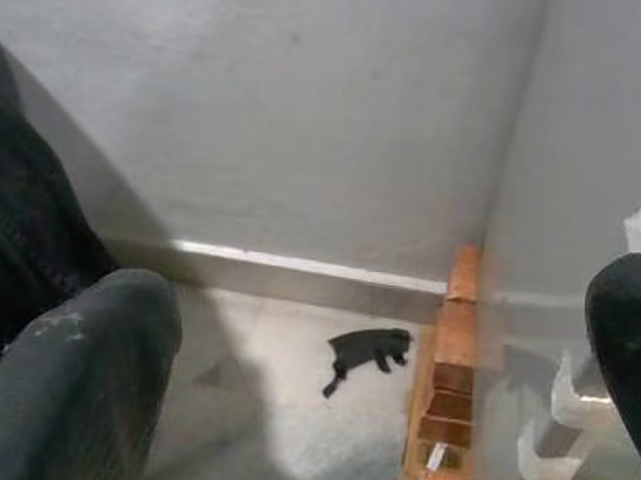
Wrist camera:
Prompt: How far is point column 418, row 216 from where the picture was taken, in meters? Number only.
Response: 0.868

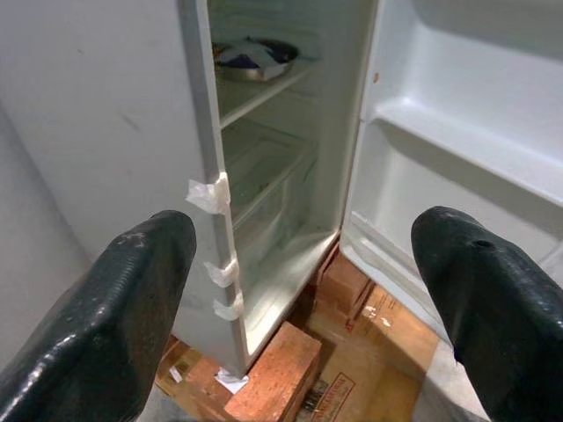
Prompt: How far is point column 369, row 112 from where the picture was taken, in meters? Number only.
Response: 0.556

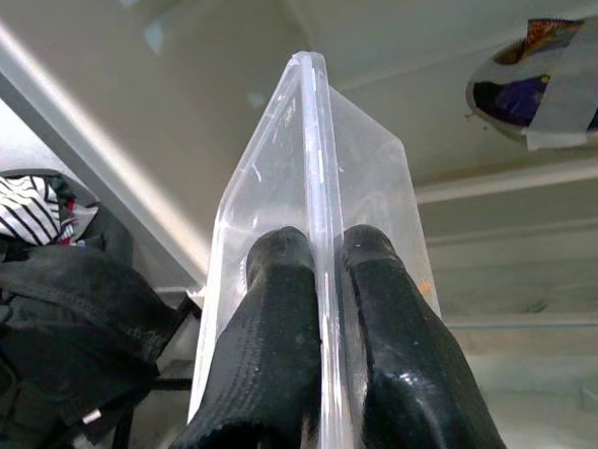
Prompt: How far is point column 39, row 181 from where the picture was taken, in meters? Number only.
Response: 0.870

